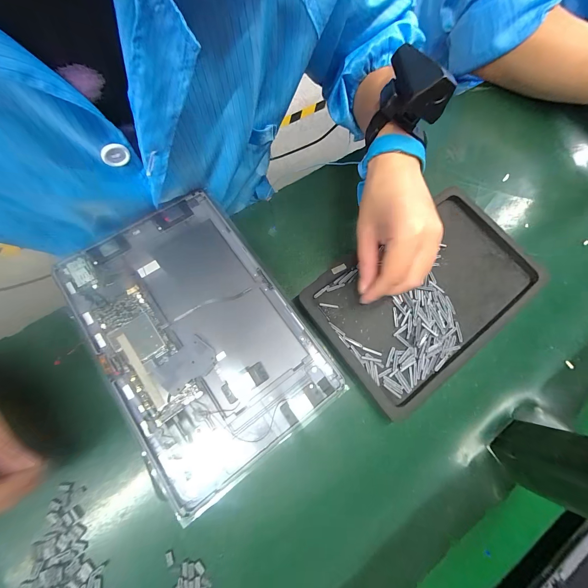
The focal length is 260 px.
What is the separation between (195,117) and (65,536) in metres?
0.359

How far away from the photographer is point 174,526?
8.83 inches

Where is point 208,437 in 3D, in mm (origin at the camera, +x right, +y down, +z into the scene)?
(-72, 122, 220)

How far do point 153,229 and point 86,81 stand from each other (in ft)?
0.425

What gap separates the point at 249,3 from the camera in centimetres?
16.5

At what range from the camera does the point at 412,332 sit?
0.270 metres

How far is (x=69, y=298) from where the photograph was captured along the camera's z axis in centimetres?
24.5

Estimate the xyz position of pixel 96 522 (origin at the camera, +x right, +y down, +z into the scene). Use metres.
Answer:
(-0.166, 0.193, 0.220)

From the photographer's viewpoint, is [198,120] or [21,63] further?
[198,120]

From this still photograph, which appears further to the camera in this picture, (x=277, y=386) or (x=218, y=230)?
(x=218, y=230)

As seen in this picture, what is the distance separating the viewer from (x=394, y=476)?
242mm

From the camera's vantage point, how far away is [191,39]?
0.151 metres

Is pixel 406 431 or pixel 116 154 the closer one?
pixel 116 154

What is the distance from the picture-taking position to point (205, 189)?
285 mm

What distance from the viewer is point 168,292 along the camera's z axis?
0.258 m

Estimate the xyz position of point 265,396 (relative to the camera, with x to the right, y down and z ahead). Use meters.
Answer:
(-0.026, 0.091, 0.232)

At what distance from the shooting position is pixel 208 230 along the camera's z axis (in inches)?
10.98

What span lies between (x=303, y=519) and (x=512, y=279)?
1.094 feet

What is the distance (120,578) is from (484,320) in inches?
16.05

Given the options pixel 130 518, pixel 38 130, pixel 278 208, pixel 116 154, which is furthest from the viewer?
pixel 278 208

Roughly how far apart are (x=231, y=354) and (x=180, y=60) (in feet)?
0.716

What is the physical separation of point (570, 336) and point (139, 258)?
48.8 cm

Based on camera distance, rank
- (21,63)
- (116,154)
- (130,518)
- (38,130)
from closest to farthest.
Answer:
1. (21,63)
2. (38,130)
3. (116,154)
4. (130,518)
